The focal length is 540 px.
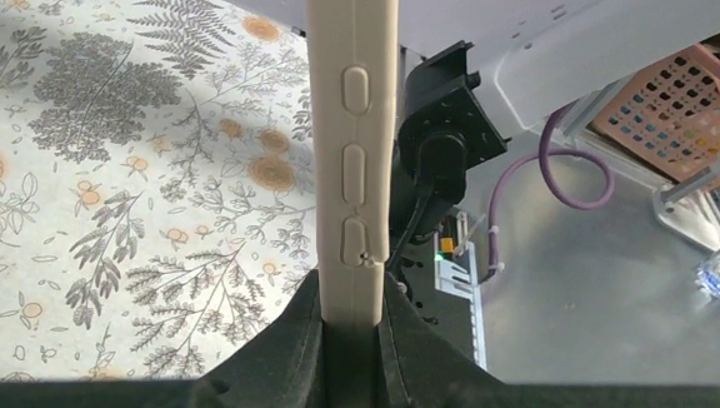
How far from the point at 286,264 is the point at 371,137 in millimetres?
322

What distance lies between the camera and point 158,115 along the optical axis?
437mm

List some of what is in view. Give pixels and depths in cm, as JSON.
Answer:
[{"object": "pink lattice basket", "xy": [694, 95], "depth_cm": 70.8}]

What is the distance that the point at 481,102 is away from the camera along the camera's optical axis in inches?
13.94

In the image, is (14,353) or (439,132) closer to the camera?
(14,353)

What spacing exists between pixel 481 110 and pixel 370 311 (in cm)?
27.8

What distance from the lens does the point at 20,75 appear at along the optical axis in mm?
402

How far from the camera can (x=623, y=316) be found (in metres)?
0.534

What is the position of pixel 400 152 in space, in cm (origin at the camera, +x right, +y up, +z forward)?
(2.9, 3.7, 38.6)

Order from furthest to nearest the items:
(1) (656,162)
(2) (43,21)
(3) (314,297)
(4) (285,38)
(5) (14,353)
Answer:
1. (1) (656,162)
2. (4) (285,38)
3. (2) (43,21)
4. (5) (14,353)
5. (3) (314,297)

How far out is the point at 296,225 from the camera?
425mm

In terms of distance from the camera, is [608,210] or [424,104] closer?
[424,104]

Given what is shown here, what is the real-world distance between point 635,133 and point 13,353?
0.780m

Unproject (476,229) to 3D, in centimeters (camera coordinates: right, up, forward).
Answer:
(11.3, -2.5, 52.1)

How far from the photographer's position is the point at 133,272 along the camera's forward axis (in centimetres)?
33.9

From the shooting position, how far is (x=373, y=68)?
0.256 feet

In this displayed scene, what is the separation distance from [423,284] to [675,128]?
529mm

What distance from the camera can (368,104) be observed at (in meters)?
0.081
